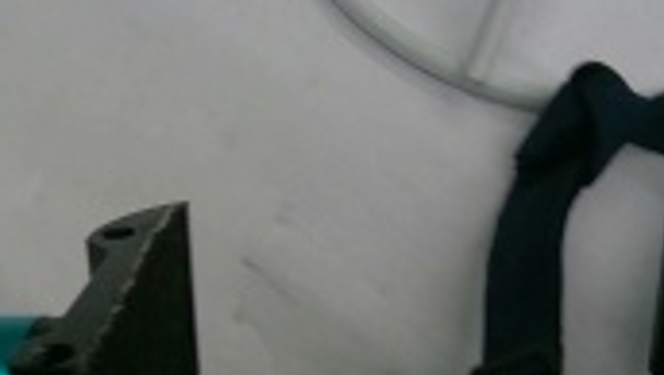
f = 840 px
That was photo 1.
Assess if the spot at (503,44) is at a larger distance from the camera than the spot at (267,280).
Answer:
yes
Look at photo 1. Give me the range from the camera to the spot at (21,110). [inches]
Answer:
6.8 inches
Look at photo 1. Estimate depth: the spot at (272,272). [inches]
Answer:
6.3 inches
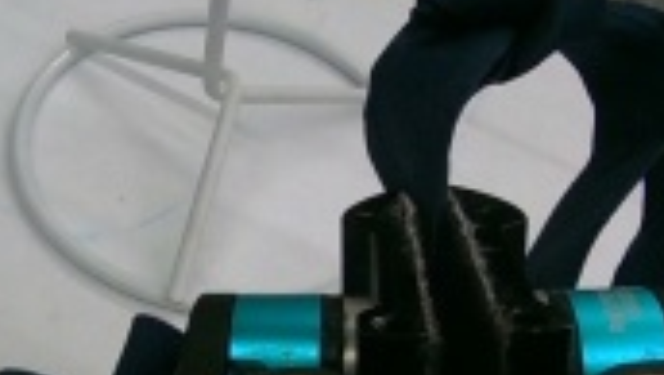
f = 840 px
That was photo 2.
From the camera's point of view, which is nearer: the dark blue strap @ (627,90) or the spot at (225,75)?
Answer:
the dark blue strap @ (627,90)
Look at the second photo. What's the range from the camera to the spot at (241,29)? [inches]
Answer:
13.0 inches
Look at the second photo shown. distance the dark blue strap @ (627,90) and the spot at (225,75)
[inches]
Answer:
6.3 inches
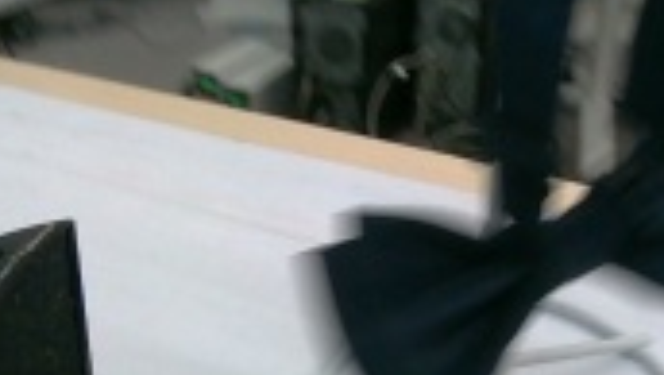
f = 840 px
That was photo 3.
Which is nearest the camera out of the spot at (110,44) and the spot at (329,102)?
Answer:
the spot at (329,102)
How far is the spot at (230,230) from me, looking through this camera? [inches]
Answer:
16.3 inches
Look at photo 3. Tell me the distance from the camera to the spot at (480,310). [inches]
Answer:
7.4 inches
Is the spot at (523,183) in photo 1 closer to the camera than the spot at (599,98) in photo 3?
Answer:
yes
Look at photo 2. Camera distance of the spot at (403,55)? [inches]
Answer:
4.5 inches
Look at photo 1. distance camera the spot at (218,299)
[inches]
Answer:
6.2 inches
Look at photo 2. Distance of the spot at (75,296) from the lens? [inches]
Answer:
9.3 inches
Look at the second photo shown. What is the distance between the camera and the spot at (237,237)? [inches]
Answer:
10.4 inches
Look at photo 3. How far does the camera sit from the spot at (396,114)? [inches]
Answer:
70.4 inches
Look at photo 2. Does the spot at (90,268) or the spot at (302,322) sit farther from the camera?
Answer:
the spot at (90,268)
